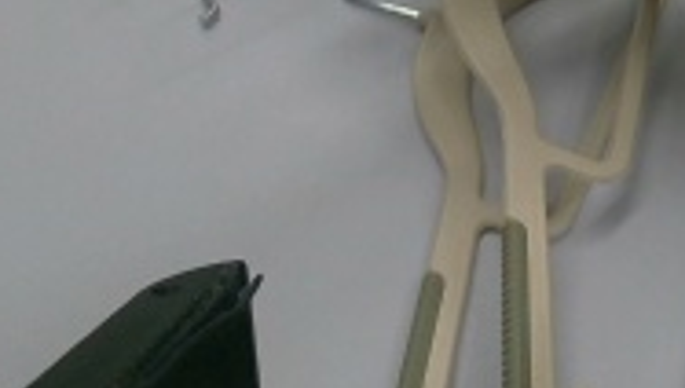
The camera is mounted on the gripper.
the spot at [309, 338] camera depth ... 0.197 m
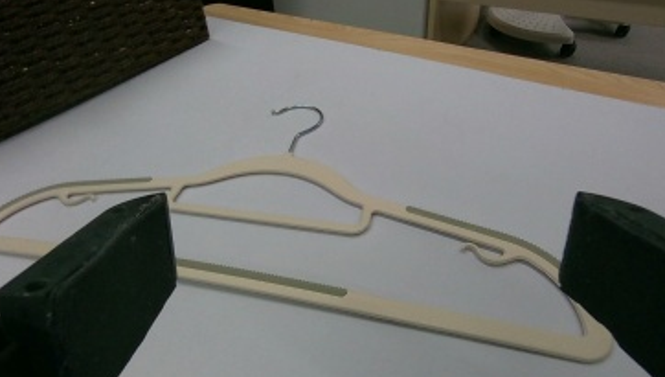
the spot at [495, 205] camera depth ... 0.272 m
